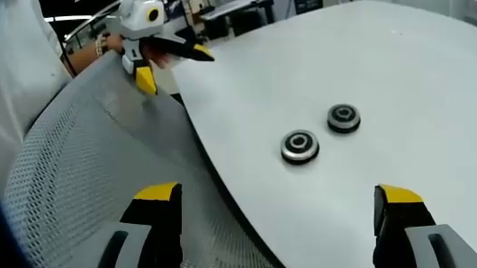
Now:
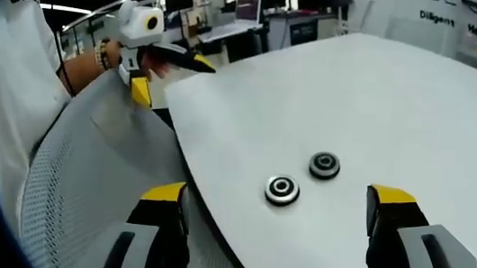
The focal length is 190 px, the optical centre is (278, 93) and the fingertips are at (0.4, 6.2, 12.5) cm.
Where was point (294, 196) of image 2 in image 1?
[313, 152]
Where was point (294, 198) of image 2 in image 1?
[313, 154]
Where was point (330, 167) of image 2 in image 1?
[350, 119]
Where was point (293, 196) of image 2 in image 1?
[312, 152]
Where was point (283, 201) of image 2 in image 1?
[301, 158]
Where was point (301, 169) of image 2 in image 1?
[318, 123]
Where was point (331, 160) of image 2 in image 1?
[350, 112]
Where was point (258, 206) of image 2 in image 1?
[275, 166]
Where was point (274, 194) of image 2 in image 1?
[292, 151]
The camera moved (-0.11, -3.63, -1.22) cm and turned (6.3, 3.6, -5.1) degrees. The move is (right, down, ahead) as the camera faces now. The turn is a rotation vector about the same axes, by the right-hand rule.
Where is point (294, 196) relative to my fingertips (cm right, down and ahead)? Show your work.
In image 1: (313, 152)
Lens distortion: too large to triangulate
Depth by eye ~ 20.6 cm
Right of the camera ~ 2.0 cm
Down from the camera ~ 12.5 cm
Offset = (right, down, depth) - fingertips = (2.0, 12.5, 20.6) - (0.4, 6.2, 12.5) = (1.6, 6.3, 8.1) cm
Would the fingertips close on that exact spot? no
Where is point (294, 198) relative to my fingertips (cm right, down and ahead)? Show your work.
In image 1: (313, 154)
Lens distortion: too large to triangulate
Depth by eye ~ 20.7 cm
Right of the camera ~ 2.0 cm
Down from the camera ~ 12.9 cm
Offset = (right, down, depth) - fingertips = (2.0, 12.9, 20.7) - (0.4, 6.2, 12.5) = (1.6, 6.7, 8.2) cm
Would the fingertips close on that exact spot? no
